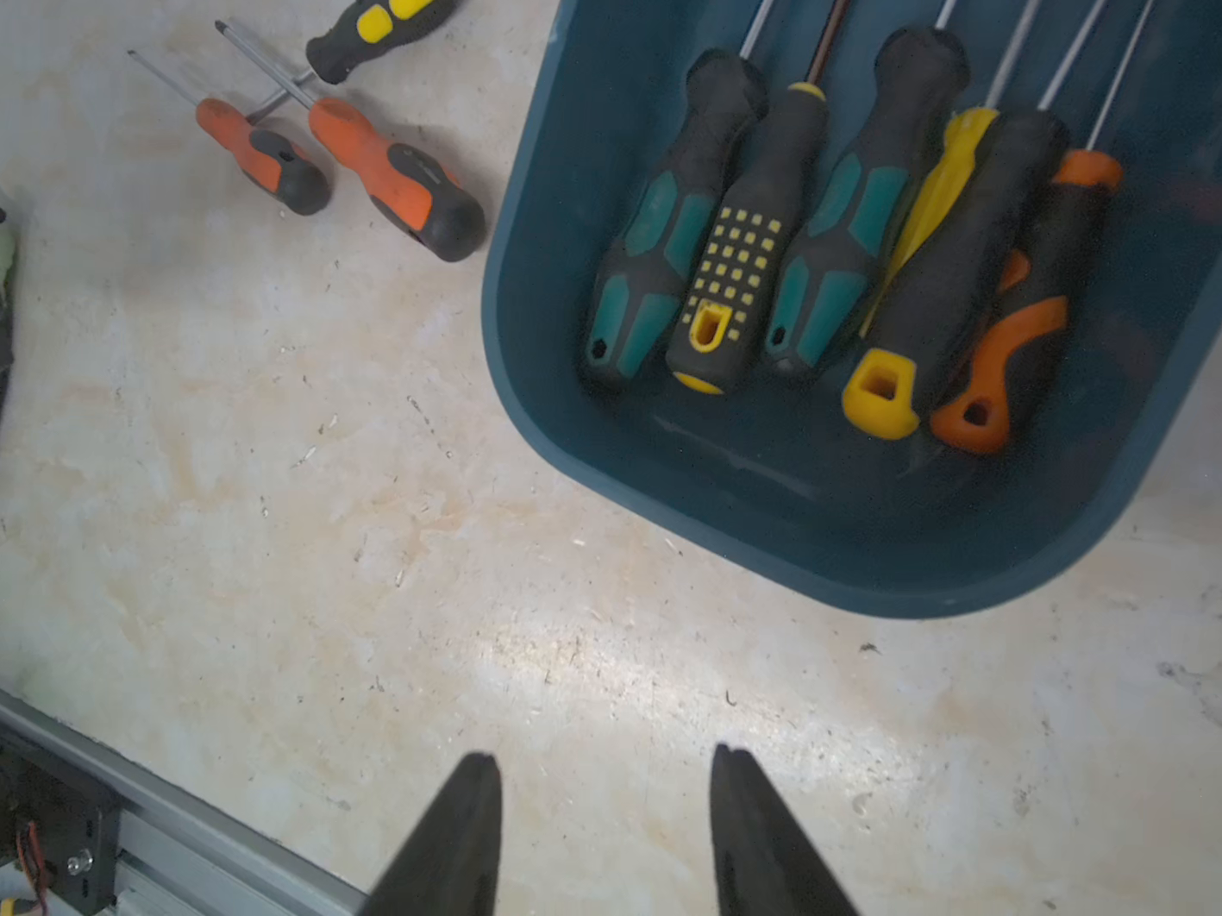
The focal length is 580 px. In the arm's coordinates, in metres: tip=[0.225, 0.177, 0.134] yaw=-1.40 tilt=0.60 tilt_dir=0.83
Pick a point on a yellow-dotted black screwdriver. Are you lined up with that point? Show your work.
Yellow-dotted black screwdriver: pixel (719, 324)
Where the gripper would land, going straight down: (744, 579)
Gap right in the picture ≈ -0.002 m
Gap up in the picture ≈ 0.081 m
Picture right, in the arm's axes = (cos(yaw), sin(yaw)) = (cos(-1.40), sin(-1.40)) = (0.170, -0.985)
Picture up, in the arm's axes = (-sin(yaw), cos(yaw)) = (0.985, 0.170)
Move = gap right × picture right + gap up × picture up = -0.002 × (0.170, -0.985) + 0.081 × (0.985, 0.170) = (0.079, 0.016) m
New position = tip + move = (0.225, 0.177) + (0.079, 0.016) = (0.304, 0.193) m
Length of the move = √(0.079² + 0.016²) = 0.081 m
Lined up (within 0.02 m)? 0.081 ≥ 0.02, so no
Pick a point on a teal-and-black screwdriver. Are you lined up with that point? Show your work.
Teal-and-black screwdriver: pixel (645, 266)
Where the gripper would land, going straight down: (744, 579)
Gap right in the picture ≈ -0.026 m
Gap up in the picture ≈ 0.099 m
Picture right, in the arm's axes = (cos(yaw), sin(yaw)) = (cos(-1.40), sin(-1.40)) = (0.170, -0.985)
Picture up, in the arm's axes = (-sin(yaw), cos(yaw)) = (0.985, 0.170)
Move = gap right × picture right + gap up × picture up = -0.026 × (0.170, -0.985) + 0.099 × (0.985, 0.170) = (0.093, 0.042) m
New position = tip + move = (0.225, 0.177) + (0.093, 0.042) = (0.318, 0.219) m
Length of the move = √(0.093² + 0.042²) = 0.102 m
Lined up (within 0.02 m)? 0.102 ≥ 0.02, so no
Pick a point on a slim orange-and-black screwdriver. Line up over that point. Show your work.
Slim orange-and-black screwdriver: pixel (415, 191)
Where the gripper would land, going straight down: (744, 579)
Gap right in the picture ≈ -0.121 m
Gap up in the picture ≈ 0.135 m
Picture right, in the arm's axes = (cos(yaw), sin(yaw)) = (cos(-1.40), sin(-1.40)) = (0.170, -0.985)
Picture up, in the arm's axes = (-sin(yaw), cos(yaw)) = (0.985, 0.170)
Move = gap right × picture right + gap up × picture up = -0.121 × (0.170, -0.985) + 0.135 × (0.985, 0.170) = (0.112, 0.142) m
New position = tip + move = (0.225, 0.177) + (0.112, 0.142) = (0.337, 0.319) m
Length of the move = √(0.112² + 0.142²) = 0.181 m
Lined up before moving (within 0.02 m)? 0.181 ≥ 0.02, so no
